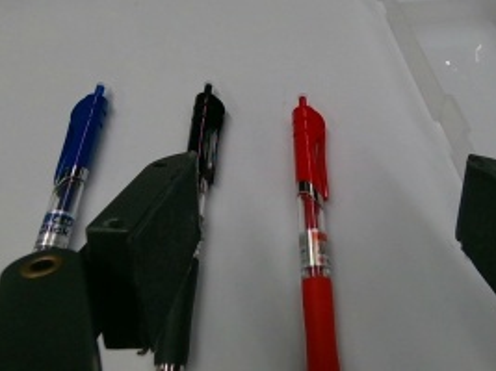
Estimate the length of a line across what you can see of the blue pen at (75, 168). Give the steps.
Physical size: about 1.3 cm
Edge pixels: (58, 164), (87, 172)
Apparent size = sqrt((87 - 58)^2 + (172 - 164)^2) = 30 px
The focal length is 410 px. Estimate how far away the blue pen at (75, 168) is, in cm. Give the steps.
Depth = focal length * physical size / apparent size = 410 * 1.3 / 30 = 17.8 cm
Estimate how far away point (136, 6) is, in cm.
26.0
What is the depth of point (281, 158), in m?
0.197
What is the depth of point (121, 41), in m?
0.241
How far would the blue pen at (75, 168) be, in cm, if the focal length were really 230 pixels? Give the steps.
Depth = focal length * physical size / apparent size = 230 * 1.3 / 30 = 10.0 cm
